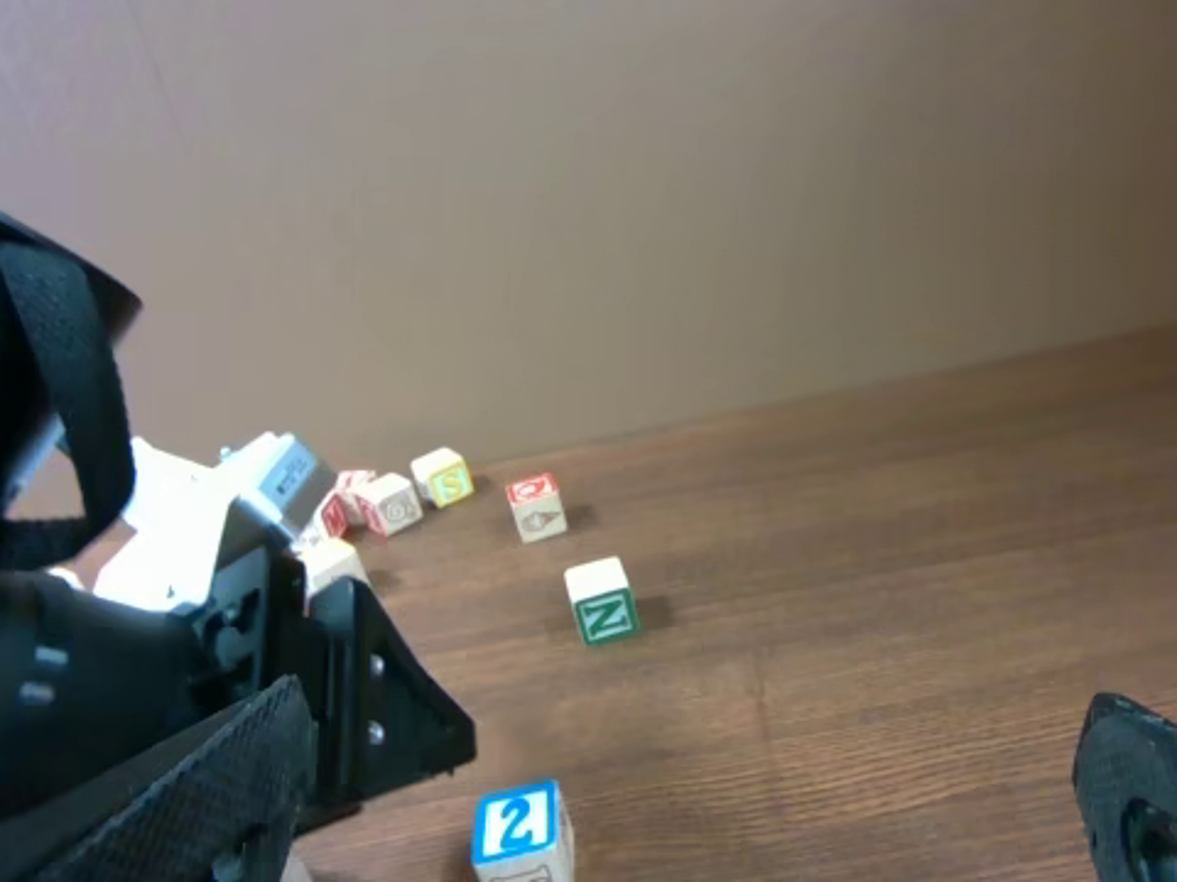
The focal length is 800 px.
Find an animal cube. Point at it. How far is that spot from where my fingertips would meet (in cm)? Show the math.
Where the fingertips would meet: at (691, 731), depth ≈ 9.5 cm
Animal cube: at (594, 579), depth ≈ 40.9 cm
Ahead = object depth - fingertip depth = 40.9 - 9.5 = 31.4 cm
Right of the fingertips ≈ -5.0 cm
Down from the fingertips ≈ 3.7 cm
Total distance = sqrt(ahead^2 + right^2 + down^2) = sqrt(31.4^2 + (-5.0)^2 + 3.7^2) = 32.0 cm
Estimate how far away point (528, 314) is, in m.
0.592
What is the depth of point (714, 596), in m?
0.427
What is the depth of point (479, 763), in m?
0.346
